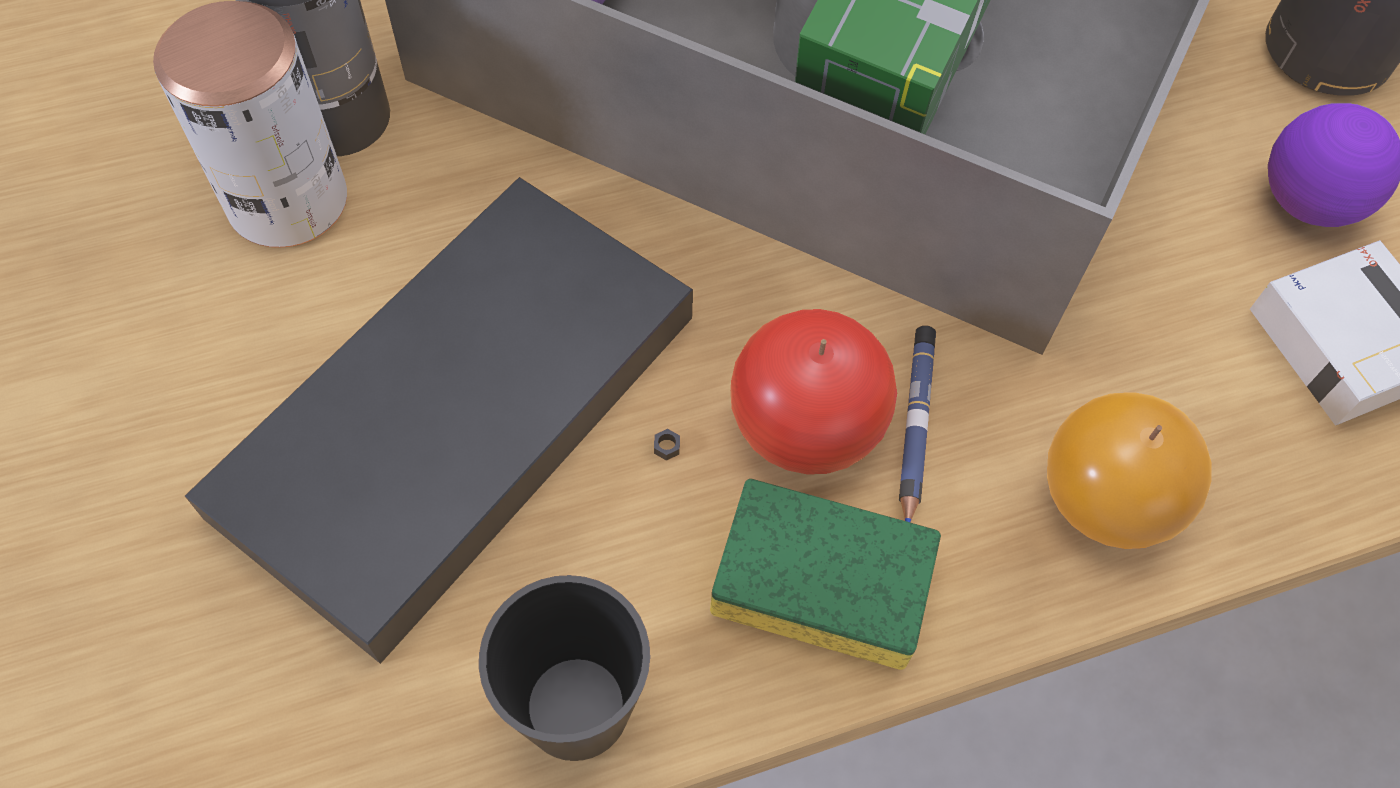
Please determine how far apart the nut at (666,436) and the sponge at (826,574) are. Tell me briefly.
Straight line: 11.3 centimetres.
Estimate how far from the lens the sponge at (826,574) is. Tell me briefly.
About 58.2 centimetres from the camera.
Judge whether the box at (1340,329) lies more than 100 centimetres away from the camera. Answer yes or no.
no
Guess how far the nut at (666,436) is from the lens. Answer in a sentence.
That's 64.2 centimetres.
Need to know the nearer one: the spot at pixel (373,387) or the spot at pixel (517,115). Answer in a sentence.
That would be the spot at pixel (373,387).
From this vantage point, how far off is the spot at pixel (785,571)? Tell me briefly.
Roughly 58.3 centimetres from the viewpoint.
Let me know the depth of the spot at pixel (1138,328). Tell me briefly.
About 68.4 centimetres from the camera.
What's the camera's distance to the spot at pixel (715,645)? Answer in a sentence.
I'd estimate 59.5 centimetres.
